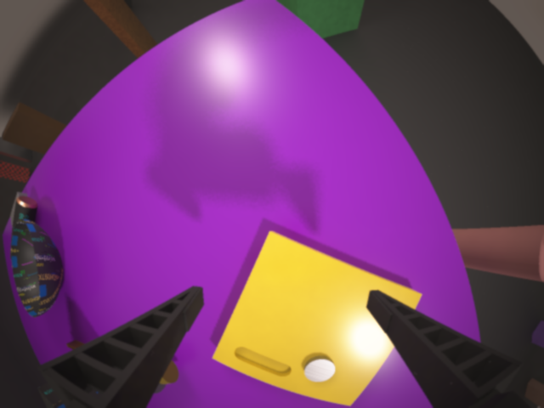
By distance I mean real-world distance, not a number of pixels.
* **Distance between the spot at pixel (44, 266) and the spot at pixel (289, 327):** 32.4 cm
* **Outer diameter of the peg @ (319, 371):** 2.8 cm
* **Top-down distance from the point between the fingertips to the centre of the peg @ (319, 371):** 9.4 cm
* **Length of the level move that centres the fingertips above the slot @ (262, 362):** 8.9 cm
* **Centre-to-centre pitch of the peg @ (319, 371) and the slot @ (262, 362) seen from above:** 5.3 cm
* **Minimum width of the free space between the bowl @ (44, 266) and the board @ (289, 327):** 25.2 cm
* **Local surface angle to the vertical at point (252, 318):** 90 deg
